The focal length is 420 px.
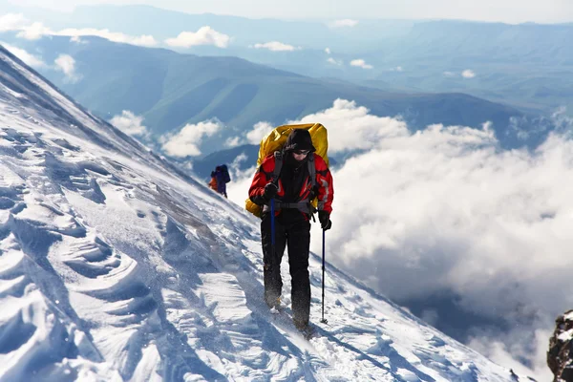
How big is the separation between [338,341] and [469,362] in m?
2.53

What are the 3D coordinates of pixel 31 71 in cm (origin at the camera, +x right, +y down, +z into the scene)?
(-1307, -613, 2156)

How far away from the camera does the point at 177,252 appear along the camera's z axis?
6004mm

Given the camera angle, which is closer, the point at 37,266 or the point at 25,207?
the point at 37,266

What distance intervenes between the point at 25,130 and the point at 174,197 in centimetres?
341

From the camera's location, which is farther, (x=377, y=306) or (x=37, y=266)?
(x=377, y=306)

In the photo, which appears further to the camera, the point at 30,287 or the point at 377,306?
the point at 377,306

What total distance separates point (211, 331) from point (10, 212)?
2577 mm

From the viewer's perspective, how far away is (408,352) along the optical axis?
630cm

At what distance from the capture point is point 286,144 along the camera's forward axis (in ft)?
17.2

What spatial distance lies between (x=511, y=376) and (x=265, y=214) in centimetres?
545

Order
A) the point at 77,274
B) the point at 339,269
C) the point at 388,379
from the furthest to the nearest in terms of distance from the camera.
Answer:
the point at 339,269
the point at 388,379
the point at 77,274

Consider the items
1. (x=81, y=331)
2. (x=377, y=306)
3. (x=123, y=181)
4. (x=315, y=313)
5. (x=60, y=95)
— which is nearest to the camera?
(x=81, y=331)

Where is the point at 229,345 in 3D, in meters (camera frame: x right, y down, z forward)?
(-0.60, 1.64, 4.48)

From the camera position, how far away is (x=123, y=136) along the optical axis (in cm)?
1984

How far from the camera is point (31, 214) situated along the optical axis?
484cm

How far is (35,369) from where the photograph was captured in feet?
9.78

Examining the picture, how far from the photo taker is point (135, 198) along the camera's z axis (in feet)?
23.6

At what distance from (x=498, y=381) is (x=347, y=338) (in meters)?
2.86

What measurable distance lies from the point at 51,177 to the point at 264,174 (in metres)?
3.40

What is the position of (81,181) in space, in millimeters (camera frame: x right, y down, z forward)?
(-3307, -146, 6805)

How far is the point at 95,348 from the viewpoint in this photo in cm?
340

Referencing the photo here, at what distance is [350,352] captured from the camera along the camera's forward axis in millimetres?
5492
